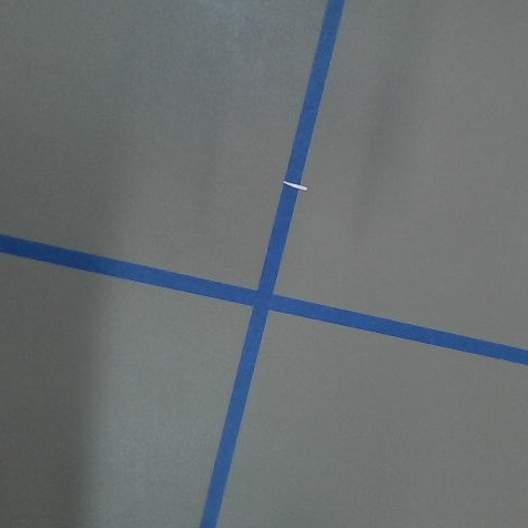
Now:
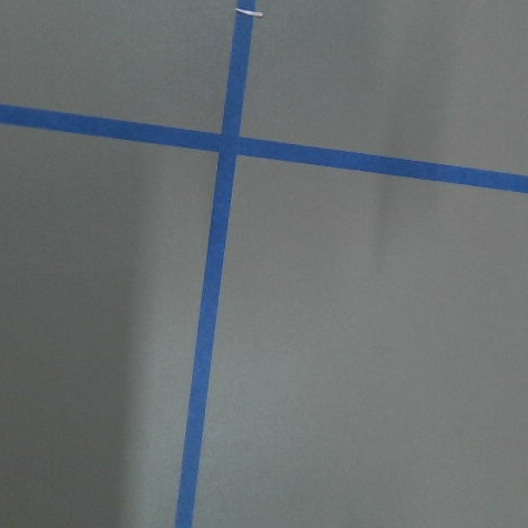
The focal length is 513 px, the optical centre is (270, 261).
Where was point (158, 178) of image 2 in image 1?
[194, 325]
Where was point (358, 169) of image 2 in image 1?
[375, 331]
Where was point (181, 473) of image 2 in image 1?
out of view
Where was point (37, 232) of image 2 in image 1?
[73, 367]
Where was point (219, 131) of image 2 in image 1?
[255, 288]
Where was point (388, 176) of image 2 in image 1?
[400, 340]
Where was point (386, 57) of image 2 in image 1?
[410, 236]
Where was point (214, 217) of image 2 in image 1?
[241, 365]
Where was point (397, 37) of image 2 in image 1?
[421, 220]
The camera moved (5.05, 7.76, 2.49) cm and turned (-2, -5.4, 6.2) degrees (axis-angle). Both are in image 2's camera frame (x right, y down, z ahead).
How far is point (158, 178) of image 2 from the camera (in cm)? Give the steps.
In image 1: (194, 325)
Lens distortion: small
Corrected for the turn = (194, 325) rotated by (2, 5.4, -6.2) degrees = (249, 312)
Parallax in y = 312 − 178 = 134 px
Pixels from centre = 312 − 261 = 51 px
Depth = (focal length × move down − pixels from centre × move ahead) ÷ parallax = (513 × 7.76 − 51 × 2.49) ÷ 134 = (3980.88 − 126.99) ÷ 134 = 3853.89 ÷ 134 = 28.8 cm
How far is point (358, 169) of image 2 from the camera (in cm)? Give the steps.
In image 1: (375, 331)
Lens distortion: small
Corrected for the turn = (375, 331) rotated by (2, 5.4, -6.2) degrees = (432, 300)
Parallax in y = 300 − 169 = 131 px
Pixels from centre = 300 − 261 = 39 px
Depth = (focal length × move down − pixels from centre × move ahead) ÷ parallax = (513 × 7.76 − 39 × 2.49) ÷ 131 = (3980.88 − 97.11) ÷ 131 = 3883.77 ÷ 131 = 29.6 cm
